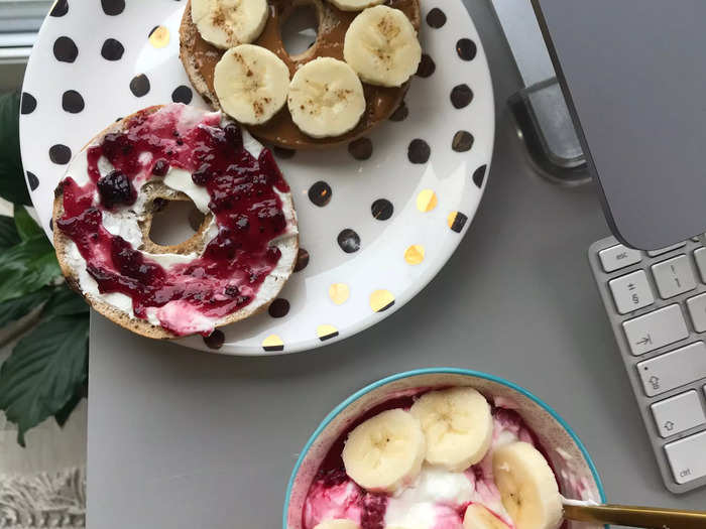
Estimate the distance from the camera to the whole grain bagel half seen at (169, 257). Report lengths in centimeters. 41.7
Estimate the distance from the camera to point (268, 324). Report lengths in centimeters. 42.2
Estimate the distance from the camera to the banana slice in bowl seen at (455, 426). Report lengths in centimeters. 37.8
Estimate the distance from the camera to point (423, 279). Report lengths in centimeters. 42.2
